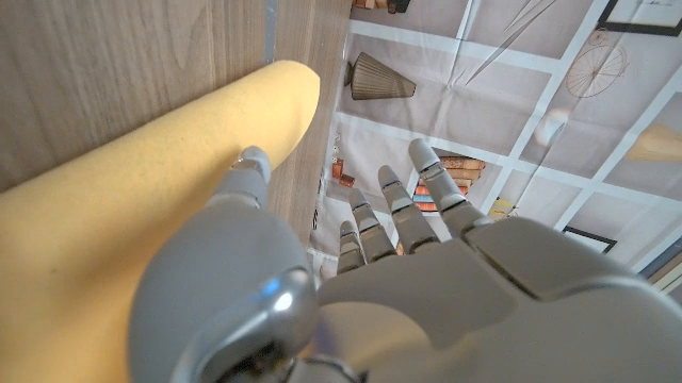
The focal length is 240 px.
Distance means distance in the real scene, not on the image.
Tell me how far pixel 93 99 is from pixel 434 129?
1.539 feet

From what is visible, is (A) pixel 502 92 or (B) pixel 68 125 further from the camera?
(A) pixel 502 92

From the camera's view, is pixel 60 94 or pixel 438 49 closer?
pixel 60 94

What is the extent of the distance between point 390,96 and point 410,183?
177 millimetres

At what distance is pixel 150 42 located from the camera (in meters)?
0.120

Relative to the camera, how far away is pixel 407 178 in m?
0.521

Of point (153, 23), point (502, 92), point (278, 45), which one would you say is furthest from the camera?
point (502, 92)

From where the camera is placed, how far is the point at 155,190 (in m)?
0.105

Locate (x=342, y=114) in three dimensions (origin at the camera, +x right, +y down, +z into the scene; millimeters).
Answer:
(15, -160, 496)

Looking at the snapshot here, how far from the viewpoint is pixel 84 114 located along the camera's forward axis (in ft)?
0.337

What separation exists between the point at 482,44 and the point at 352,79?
0.715ft

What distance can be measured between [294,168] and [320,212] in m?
0.262

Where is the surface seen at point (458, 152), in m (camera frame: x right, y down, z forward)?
(0.242, -0.081, 0.467)

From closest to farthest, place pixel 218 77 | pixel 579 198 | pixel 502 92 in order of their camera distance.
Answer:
pixel 218 77 < pixel 502 92 < pixel 579 198

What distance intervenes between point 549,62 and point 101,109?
531 mm

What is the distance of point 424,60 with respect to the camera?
411mm

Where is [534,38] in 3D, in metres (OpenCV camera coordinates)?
(0.301, -0.221, 0.359)

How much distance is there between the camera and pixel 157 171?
0.107 metres

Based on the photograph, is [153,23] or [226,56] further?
[226,56]

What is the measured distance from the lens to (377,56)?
0.429 m

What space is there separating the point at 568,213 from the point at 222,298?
0.634 m

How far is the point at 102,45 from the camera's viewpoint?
102 mm

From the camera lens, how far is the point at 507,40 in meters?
0.369
